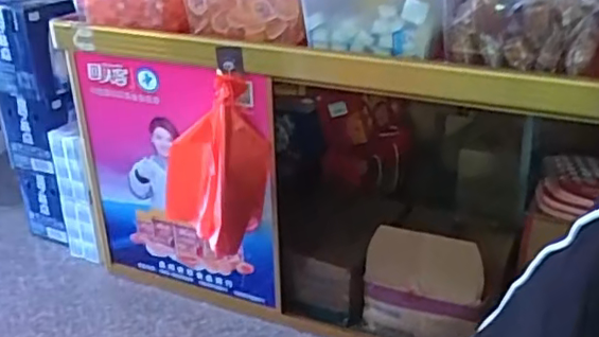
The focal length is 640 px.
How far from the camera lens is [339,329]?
65.86 inches

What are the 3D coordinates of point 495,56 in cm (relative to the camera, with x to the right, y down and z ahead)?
(40.2, -22.9, 131.2)

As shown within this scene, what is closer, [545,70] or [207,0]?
[545,70]

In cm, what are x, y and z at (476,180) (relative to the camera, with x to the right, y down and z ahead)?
(62.8, 4.3, 227.7)

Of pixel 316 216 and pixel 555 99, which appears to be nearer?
pixel 555 99

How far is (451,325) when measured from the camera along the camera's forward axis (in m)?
1.52

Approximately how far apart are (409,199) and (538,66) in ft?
3.48

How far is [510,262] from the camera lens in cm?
173.0

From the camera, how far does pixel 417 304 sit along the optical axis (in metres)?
1.55

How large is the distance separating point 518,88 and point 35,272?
1.51 m

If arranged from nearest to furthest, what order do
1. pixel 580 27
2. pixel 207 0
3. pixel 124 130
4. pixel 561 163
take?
pixel 580 27 → pixel 207 0 → pixel 124 130 → pixel 561 163

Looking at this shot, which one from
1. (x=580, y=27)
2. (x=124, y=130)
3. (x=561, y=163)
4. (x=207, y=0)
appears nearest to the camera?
(x=580, y=27)

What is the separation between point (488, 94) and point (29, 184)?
1495 millimetres

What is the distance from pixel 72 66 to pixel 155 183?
1.219 ft

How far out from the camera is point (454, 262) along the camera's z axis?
152.6cm

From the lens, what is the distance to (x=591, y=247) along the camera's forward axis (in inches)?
9.83

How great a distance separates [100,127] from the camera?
1710mm

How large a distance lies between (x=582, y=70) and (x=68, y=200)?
146.9 cm

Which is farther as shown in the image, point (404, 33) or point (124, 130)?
point (124, 130)

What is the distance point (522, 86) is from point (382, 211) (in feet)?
3.22

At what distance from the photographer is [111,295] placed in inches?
72.83

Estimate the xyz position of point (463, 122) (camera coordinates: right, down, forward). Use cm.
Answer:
(68.0, -19.1, 265.4)

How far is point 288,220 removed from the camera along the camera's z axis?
2059mm
